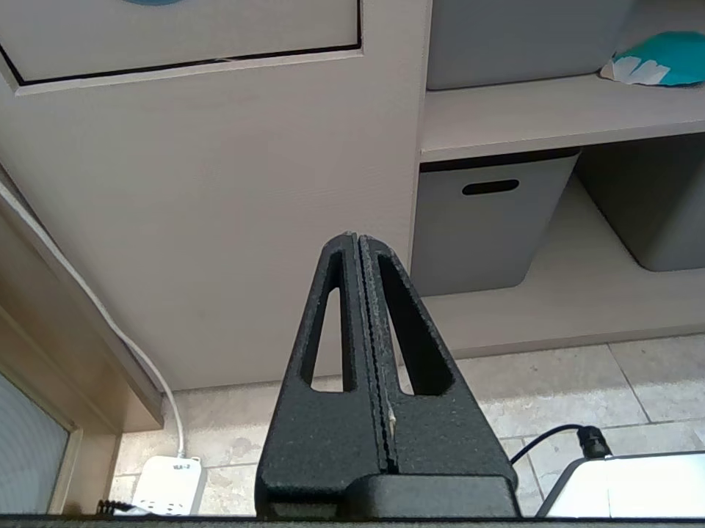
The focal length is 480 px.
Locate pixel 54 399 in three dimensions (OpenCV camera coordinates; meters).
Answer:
(-0.395, 0.180, 0.596)

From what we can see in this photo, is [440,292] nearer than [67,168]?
No

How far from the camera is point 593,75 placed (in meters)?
0.603

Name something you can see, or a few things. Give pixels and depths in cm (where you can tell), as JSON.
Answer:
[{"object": "white cable", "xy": [89, 292]}, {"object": "tiled floor", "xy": [653, 382], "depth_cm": 81.5}, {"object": "white power strip", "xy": [169, 485], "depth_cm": 71.3}]

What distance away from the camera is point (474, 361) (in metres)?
0.852

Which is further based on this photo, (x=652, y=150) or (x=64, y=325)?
(x=652, y=150)

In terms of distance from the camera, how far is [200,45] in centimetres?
40.0

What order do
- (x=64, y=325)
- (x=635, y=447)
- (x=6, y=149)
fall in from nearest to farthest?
1. (x=6, y=149)
2. (x=64, y=325)
3. (x=635, y=447)

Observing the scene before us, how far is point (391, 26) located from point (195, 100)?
0.597ft

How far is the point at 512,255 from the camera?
0.827 m

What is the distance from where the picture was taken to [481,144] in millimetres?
525

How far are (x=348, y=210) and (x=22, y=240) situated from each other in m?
0.347

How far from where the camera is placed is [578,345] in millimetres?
861

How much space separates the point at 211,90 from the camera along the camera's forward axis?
415mm

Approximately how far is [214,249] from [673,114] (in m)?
0.535

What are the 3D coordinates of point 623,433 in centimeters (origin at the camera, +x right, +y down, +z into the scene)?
(42.0, 26.5, 76.3)

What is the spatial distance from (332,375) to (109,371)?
35.4cm

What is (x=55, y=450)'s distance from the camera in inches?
24.43
